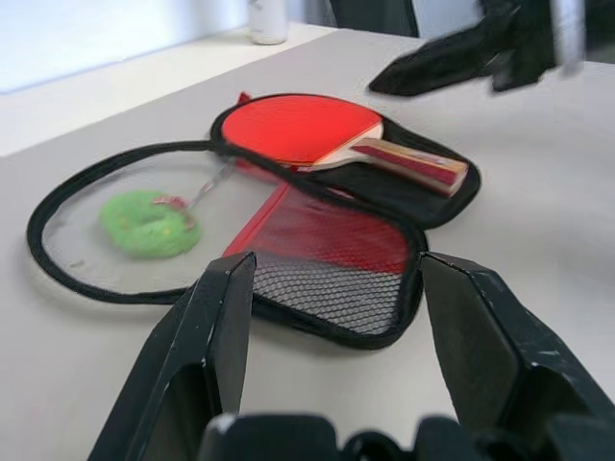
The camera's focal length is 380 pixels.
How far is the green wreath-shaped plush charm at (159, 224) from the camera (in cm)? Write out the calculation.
Physical size ~ 7.0 cm
Edges: (102, 224), (198, 224)
Size in pixels = 198 - 102 = 96 px
Distance from the camera = focal length * physical size / size in pixels = 380 * 7.0 / 96 = 27.7 cm
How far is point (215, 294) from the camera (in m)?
0.072
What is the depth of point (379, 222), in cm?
27.3
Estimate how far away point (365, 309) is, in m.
0.216
